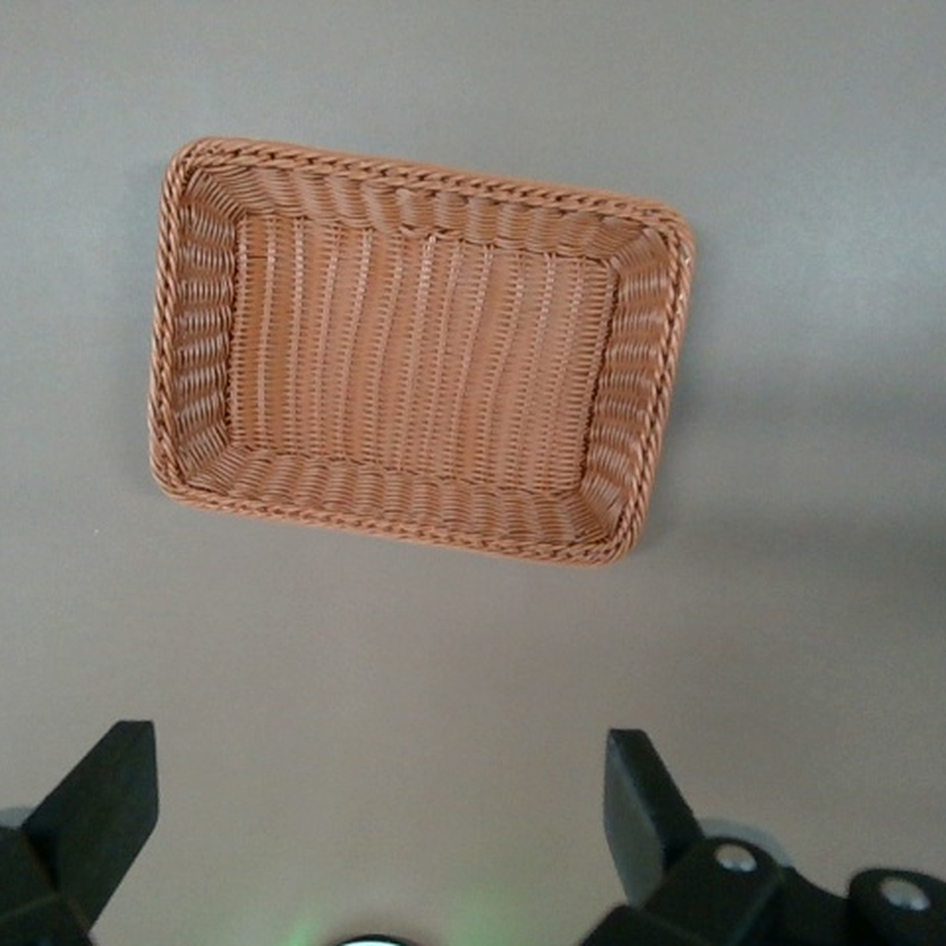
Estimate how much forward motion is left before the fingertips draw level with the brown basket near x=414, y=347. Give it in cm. The brown basket near x=414, y=347 is 40.4 centimetres ahead.
